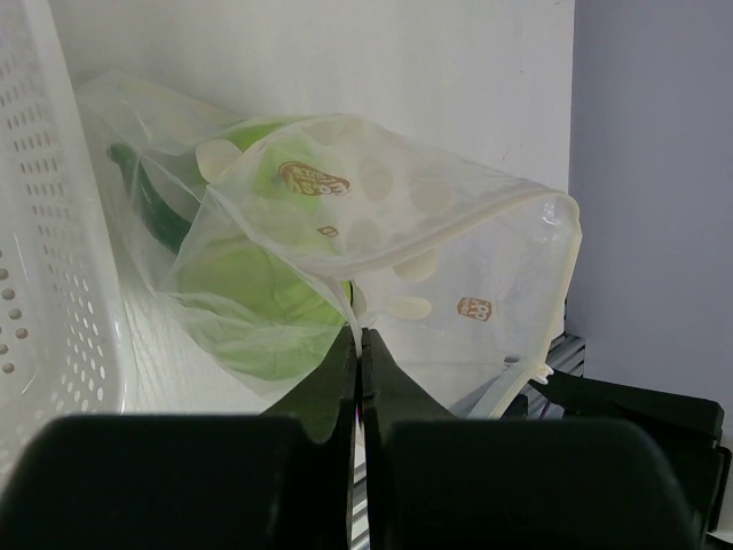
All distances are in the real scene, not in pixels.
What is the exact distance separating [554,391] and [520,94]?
0.407 meters

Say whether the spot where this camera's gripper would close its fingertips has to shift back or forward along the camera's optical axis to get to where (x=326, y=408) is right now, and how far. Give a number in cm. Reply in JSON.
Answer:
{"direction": "back", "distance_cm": 6.9}

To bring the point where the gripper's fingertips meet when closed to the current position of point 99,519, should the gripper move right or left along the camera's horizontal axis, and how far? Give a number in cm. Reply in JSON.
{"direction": "left", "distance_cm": 1.6}

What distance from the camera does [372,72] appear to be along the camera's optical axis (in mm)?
397

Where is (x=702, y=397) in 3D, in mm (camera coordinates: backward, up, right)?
(-689, -184, 522)

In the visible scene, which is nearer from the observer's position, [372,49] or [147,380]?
[147,380]

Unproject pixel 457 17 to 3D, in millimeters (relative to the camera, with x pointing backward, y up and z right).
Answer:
(-459, 271, 93)

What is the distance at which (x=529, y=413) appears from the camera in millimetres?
676

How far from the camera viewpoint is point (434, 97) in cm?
45.5

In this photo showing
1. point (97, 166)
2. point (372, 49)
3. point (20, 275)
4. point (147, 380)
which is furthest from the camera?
point (372, 49)

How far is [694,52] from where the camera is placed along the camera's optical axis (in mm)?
594

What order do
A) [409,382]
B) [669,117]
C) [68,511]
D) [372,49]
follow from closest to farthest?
[68,511], [409,382], [372,49], [669,117]

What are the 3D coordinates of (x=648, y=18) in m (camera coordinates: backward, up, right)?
(-0.621, 0.366, 0.395)

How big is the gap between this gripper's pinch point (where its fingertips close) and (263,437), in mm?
117

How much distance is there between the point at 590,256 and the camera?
0.763m

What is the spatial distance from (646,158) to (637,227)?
0.105 m

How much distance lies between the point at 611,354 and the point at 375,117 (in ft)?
2.063

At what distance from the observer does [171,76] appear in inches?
11.37

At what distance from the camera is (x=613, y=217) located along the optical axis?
2.364 feet

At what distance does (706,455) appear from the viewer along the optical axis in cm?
25.3

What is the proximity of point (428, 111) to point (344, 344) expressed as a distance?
384 mm

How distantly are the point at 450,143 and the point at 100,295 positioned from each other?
381mm

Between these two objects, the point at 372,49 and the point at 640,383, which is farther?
the point at 640,383

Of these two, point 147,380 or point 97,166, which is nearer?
point 97,166

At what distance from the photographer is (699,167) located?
0.621 meters

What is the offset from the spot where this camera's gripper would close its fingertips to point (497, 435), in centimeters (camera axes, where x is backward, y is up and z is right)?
(11.7, 0.8, 1.1)
